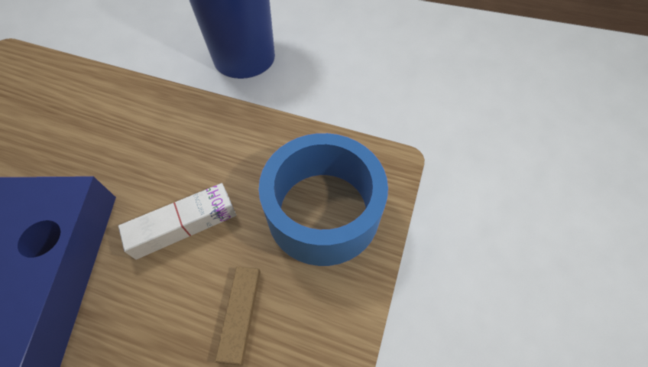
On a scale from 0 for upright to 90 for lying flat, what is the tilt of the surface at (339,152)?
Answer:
0 degrees
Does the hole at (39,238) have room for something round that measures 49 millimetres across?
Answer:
no
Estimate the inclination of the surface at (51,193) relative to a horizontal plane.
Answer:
0 degrees
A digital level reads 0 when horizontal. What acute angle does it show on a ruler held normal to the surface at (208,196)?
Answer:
90 degrees
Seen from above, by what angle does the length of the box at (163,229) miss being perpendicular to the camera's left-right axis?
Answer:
62 degrees
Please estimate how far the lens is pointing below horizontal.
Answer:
59 degrees
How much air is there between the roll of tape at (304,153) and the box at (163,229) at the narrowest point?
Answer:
27 millimetres
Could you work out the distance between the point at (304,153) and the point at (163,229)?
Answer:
128 millimetres
